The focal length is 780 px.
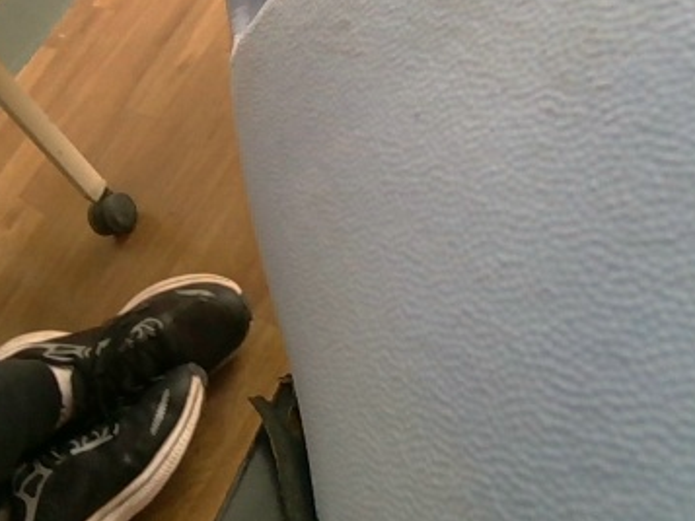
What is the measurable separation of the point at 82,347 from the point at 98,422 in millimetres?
70

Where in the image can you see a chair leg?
(24, 100)

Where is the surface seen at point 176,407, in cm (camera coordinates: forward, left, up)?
(68.3, 15.3, -13.1)

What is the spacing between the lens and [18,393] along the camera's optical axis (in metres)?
0.596

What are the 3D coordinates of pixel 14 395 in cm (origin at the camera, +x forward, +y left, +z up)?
(59.3, 26.4, -10.8)

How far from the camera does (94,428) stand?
26.47 inches

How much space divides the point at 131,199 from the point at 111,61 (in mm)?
418

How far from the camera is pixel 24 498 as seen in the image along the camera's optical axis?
624mm

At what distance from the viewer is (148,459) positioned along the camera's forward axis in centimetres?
66.0

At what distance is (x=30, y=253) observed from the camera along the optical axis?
1.073 metres

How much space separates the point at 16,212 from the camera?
3.791ft

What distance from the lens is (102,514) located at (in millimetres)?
647

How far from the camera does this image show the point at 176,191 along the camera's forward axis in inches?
38.09
